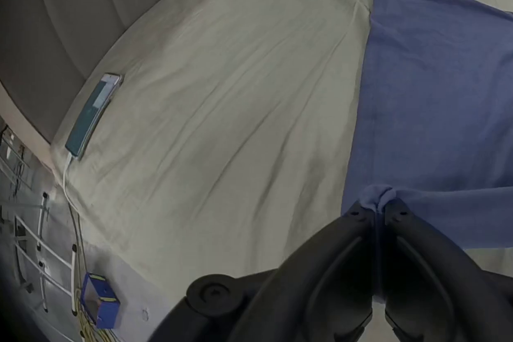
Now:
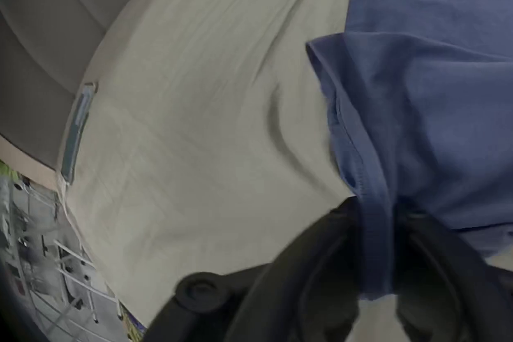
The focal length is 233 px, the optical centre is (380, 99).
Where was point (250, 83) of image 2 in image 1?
[302, 107]
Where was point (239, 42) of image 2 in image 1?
[288, 78]
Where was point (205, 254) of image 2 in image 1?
[264, 214]
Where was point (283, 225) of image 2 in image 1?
[328, 189]
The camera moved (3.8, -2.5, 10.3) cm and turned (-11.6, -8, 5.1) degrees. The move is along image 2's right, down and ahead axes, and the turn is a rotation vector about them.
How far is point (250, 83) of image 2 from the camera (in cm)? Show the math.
Match in image 1: (302, 107)
Lens distortion: too large to triangulate
Estimated depth ≈ 14.4 cm
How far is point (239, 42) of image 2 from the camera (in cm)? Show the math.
Match in image 1: (288, 78)
Lens distortion: too large to triangulate
Estimated depth ≈ 16.4 cm
